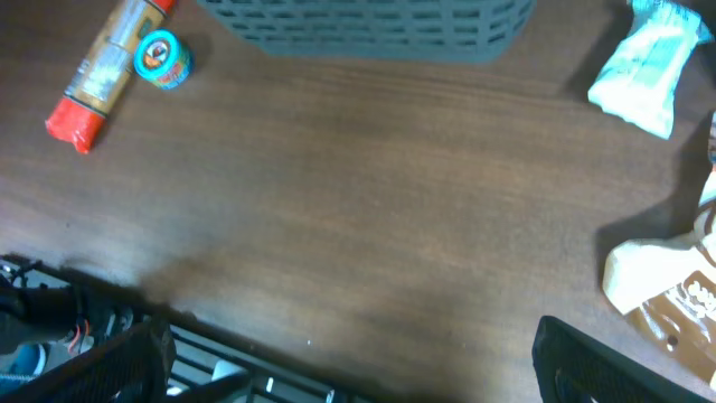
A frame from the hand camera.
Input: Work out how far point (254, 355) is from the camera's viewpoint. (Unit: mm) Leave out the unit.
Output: 396
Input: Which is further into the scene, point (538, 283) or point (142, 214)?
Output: point (142, 214)
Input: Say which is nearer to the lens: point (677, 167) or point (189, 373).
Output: point (677, 167)
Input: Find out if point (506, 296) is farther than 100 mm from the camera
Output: Yes
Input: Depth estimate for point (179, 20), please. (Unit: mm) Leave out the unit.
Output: 552
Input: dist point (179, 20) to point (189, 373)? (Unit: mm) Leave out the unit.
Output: 500
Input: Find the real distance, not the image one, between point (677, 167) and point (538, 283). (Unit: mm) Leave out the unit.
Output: 162
